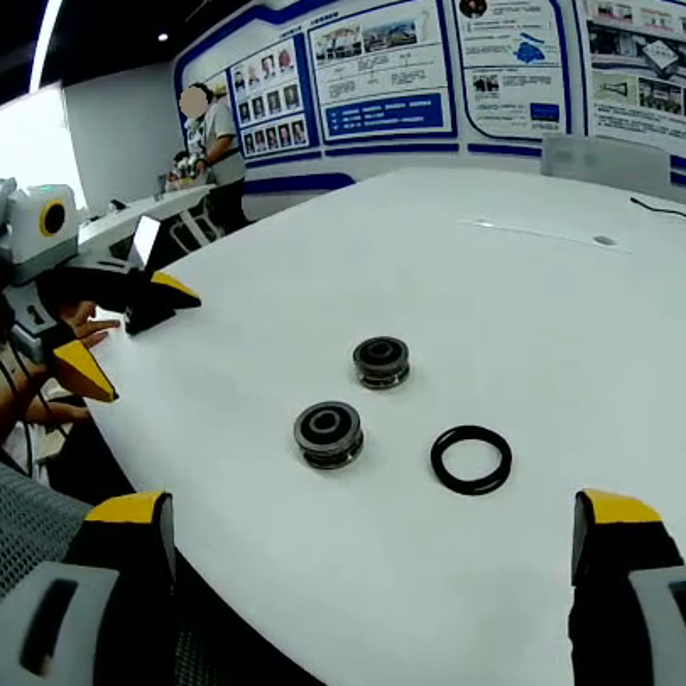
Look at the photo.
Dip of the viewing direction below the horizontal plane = 34 degrees
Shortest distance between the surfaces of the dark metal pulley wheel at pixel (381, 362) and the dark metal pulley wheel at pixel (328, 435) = 3.6 centimeters
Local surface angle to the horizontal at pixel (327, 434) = 3 degrees
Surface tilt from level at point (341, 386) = 0 degrees
